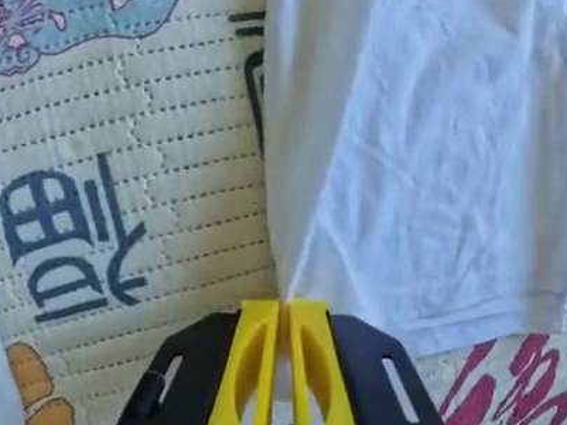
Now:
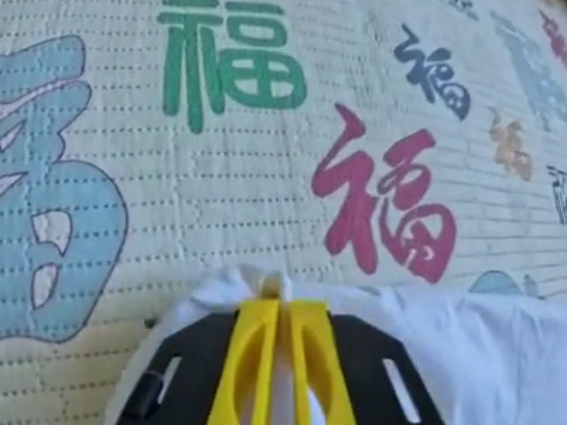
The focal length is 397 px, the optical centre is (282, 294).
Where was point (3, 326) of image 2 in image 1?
[81, 31]
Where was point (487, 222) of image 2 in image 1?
out of view
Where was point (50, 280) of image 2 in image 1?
out of view
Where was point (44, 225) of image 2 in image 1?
out of view
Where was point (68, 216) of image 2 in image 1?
out of view
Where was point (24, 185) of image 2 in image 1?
out of view
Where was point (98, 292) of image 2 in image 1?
out of view
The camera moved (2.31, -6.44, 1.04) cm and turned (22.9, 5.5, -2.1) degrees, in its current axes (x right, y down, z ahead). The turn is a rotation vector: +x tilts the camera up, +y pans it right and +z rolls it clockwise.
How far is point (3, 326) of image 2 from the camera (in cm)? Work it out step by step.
In image 1: (81, 31)
Lens distortion: too large to triangulate
Depth ≈ 13.6 cm
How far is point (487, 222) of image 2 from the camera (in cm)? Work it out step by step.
In image 1: out of view, so can't triangulate
Depth ≈ 25.6 cm
